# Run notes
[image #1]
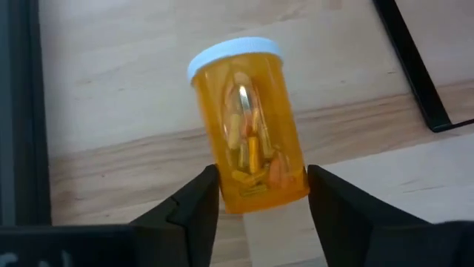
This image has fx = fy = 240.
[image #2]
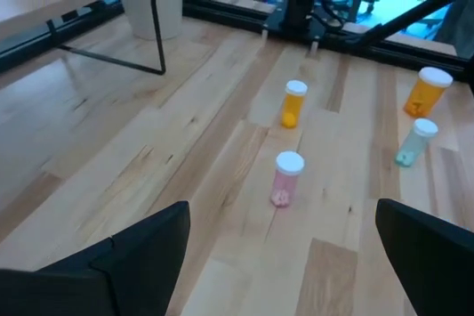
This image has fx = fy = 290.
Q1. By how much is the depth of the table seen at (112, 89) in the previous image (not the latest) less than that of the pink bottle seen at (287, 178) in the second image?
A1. 130 millimetres

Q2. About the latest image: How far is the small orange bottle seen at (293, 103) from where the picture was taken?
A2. approximately 378 millimetres

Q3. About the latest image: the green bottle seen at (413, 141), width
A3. approximately 26 millimetres

